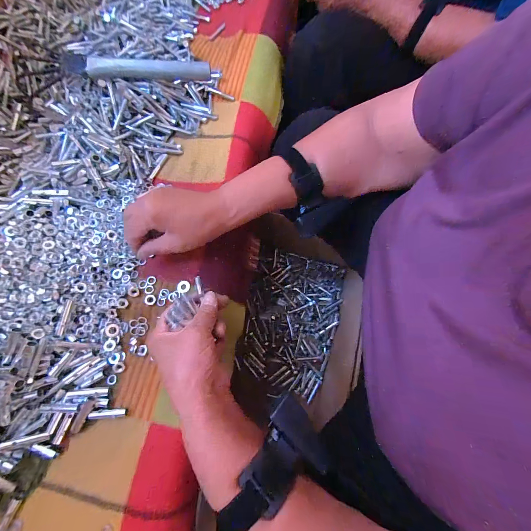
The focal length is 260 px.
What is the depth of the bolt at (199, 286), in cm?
29.7
